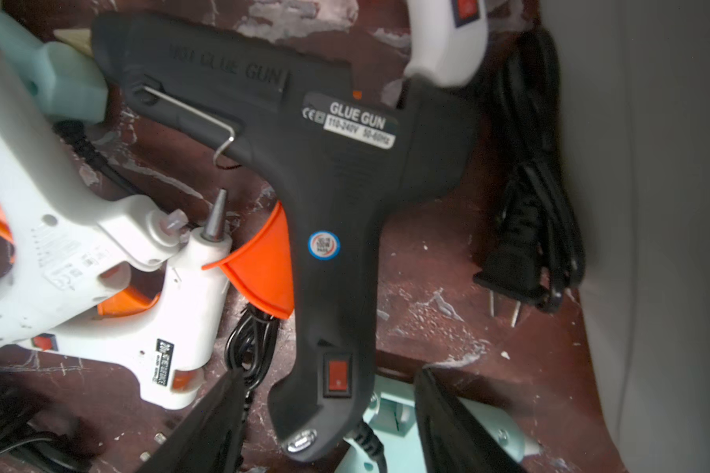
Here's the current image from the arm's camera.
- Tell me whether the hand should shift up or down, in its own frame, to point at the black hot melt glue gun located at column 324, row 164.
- up
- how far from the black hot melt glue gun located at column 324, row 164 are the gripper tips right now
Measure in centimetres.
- around 7.3 centimetres
